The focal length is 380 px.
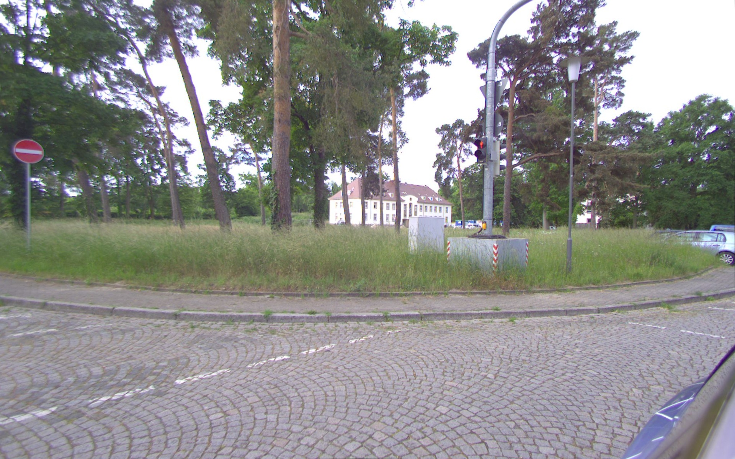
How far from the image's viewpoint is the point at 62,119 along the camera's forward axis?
15884 mm

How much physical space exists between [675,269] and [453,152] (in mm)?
64182

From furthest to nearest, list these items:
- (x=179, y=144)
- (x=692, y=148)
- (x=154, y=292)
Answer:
(x=692, y=148) → (x=179, y=144) → (x=154, y=292)

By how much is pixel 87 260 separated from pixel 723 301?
1417cm

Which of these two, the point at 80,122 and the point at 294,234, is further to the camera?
the point at 80,122

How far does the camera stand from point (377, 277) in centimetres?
808

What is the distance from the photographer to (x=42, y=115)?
44.4ft

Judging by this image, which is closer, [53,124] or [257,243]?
[257,243]

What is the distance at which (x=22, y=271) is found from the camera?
358 inches

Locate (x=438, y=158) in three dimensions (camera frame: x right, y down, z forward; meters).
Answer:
(14.38, -12.07, 71.88)

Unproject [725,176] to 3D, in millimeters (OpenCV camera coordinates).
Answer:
(64106, -8310, 67077)

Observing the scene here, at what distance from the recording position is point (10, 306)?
6.56 m

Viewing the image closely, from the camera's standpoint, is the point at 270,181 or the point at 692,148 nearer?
the point at 270,181

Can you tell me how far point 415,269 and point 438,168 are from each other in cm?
6658

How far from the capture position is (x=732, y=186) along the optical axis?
66.9 m

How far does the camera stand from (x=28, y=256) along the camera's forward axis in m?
9.71

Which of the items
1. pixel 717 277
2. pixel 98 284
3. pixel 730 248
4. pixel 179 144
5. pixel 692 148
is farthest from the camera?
pixel 692 148

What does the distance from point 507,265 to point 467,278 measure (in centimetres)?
98

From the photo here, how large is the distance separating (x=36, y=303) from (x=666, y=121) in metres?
102

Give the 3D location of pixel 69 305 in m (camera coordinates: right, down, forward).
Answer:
(-5.05, 1.33, 6.54)

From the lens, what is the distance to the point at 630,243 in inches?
457

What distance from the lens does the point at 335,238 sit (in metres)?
9.65

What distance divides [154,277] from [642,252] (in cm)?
1293
